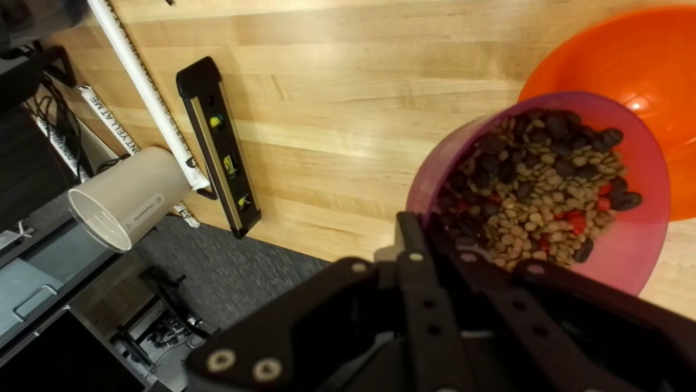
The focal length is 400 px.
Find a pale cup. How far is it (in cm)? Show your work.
Pixel: (144, 187)
Edge pixels: (86, 227), (182, 172)
Apparent span = sqrt((182 - 86)**2 + (227 - 172)**2) = 111 px
True span ~ 14.2 cm
Distance = focal length * true span / apparent span = 400 * 14.2 / 111 = 51.2 cm
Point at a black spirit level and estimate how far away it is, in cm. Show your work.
Pixel: (220, 147)
Edge pixels: (202, 155), (238, 142)
Apparent span = sqrt((238 - 202)**2 + (155 - 142)**2) = 38 px
True span ~ 4.3 cm
Distance = focal length * true span / apparent span = 400 * 4.3 / 38 = 45.3 cm
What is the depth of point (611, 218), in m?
0.20
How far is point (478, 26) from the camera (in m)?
0.25
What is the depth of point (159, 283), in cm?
453.1
